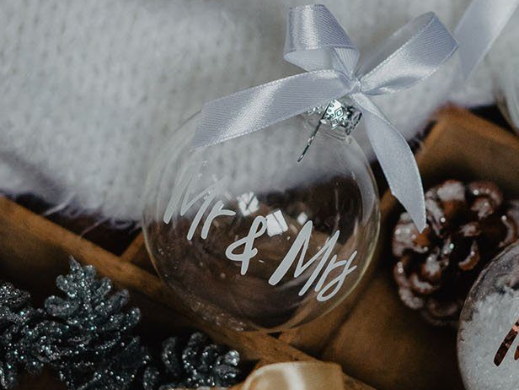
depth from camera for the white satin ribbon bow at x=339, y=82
around 55.1 cm

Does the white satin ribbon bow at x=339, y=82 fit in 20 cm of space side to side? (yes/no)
yes

